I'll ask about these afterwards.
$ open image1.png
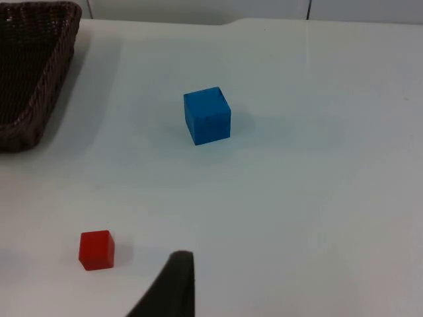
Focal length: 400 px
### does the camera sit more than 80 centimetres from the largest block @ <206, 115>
No.

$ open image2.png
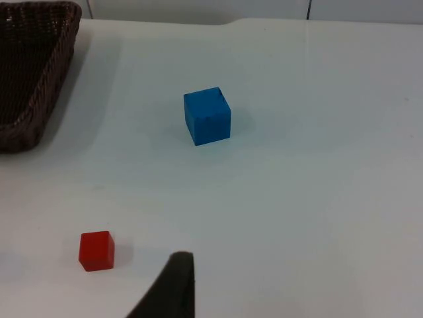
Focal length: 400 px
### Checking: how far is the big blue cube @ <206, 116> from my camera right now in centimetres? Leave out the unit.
49.4

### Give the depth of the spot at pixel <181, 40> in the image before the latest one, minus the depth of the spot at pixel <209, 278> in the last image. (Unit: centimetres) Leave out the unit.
28.0

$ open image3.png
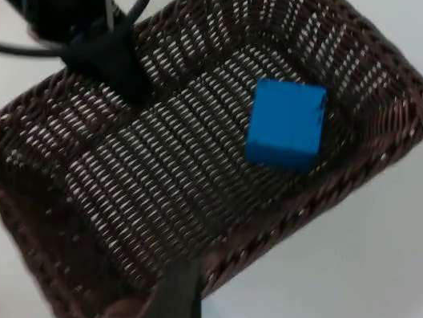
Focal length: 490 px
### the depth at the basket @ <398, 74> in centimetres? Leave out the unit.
36.3

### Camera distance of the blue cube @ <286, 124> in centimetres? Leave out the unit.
36.1

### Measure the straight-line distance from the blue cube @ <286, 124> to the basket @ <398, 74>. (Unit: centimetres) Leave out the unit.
8.9

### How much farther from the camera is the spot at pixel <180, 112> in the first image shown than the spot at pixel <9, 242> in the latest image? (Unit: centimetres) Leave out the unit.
8.9

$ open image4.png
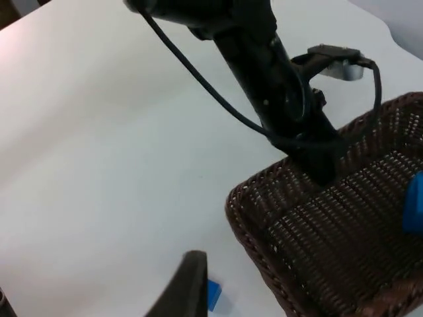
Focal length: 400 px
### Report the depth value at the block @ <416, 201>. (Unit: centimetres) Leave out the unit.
45.6

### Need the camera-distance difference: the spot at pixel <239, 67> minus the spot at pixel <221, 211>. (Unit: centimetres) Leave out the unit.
-14.4

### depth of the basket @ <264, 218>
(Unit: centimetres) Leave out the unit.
49.6

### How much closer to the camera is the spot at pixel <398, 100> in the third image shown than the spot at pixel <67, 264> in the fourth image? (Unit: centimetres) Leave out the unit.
15.0

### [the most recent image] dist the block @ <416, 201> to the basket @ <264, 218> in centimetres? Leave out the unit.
17.0

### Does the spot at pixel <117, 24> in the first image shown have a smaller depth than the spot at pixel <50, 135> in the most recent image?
No.

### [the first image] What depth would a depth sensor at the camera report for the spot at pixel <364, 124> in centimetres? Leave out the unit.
54.9

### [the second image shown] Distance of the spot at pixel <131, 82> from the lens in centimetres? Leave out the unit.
62.0

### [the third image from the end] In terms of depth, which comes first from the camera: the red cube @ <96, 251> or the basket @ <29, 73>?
red cube

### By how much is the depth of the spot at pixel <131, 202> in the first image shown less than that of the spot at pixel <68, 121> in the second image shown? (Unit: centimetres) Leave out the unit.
9.2

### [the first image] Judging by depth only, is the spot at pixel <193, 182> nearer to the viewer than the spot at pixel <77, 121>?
Yes.

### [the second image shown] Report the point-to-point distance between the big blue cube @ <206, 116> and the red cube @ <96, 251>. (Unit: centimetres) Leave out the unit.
20.4

